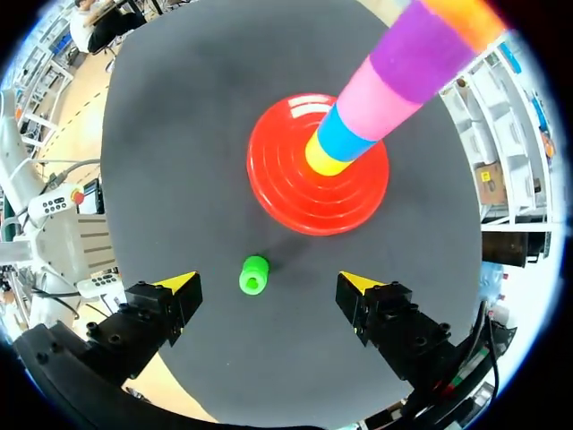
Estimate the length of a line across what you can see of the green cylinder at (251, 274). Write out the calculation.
True span ≈ 2.5 cm
Opposite edges: (240, 272), (268, 278)
Span in pixels = √((268 - 240)² + (278 - 272)²) = 29 px
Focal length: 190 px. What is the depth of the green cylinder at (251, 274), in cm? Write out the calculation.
Distance from the camera = focal length · true span / span in pixels = 190 · 2.5 / 29 = 16.4 cm
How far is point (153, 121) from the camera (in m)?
0.214
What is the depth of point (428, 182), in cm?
21.4
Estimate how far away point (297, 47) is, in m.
0.224
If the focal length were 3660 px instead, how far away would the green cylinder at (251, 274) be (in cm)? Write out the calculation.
Distance from the camera = focal length · true span / span in pixels = 3660 · 2.5 / 29 = 315.5 cm
